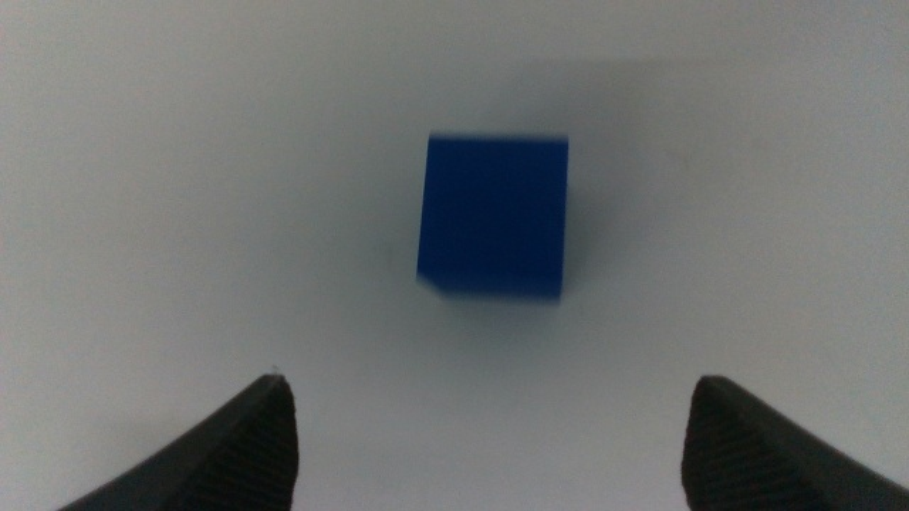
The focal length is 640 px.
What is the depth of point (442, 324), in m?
0.267
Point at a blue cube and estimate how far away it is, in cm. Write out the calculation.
Pixel: (496, 215)
Opposite edges: (422, 210), (565, 220)
Span in pixels = sqrt((565 - 422)**2 + (220 - 210)**2) = 143 px
Actual span ~ 4.9 cm
Depth = focal length * actual span / span in pixels = 640 * 4.9 / 143 = 21.9 cm
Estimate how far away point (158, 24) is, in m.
0.312
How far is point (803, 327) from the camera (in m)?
0.247
